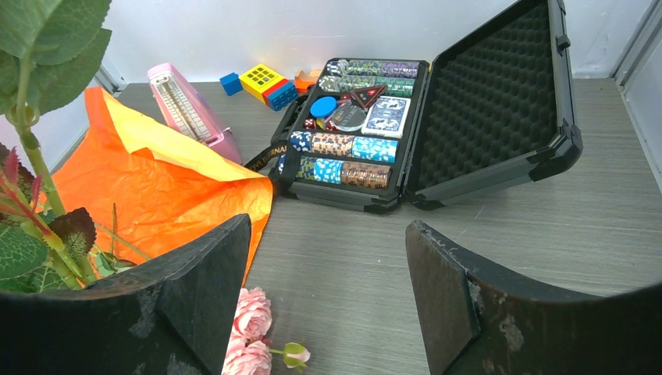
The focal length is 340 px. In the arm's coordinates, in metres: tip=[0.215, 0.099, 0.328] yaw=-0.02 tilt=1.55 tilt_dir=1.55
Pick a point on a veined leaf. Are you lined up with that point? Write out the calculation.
Veined leaf: at (58, 81)
Going straight down, the gripper lands at: (381, 368)
Offset right in the image: about -0.089 m
Offset up in the image: about 0.029 m
Image right, in the arm's axes = (cos(yaw), sin(yaw)) = (cos(-0.02), sin(-0.02)) = (1.000, -0.020)
Image up, in the arm's axes = (-sin(yaw), cos(yaw)) = (0.020, 1.000)
Move = offset right * image right + offset up * image up = -0.089 * (1.000, -0.020) + 0.029 * (0.020, 1.000) = (-0.088, 0.031) m
New position = tip + move = (0.215, 0.099) + (-0.088, 0.031) = (0.127, 0.130) m
Distance to move = sqrt((-0.088)^2 + 0.031^2) = 0.093 m
Lined up (within 0.02 m)? 0.093 >= 0.02, so no
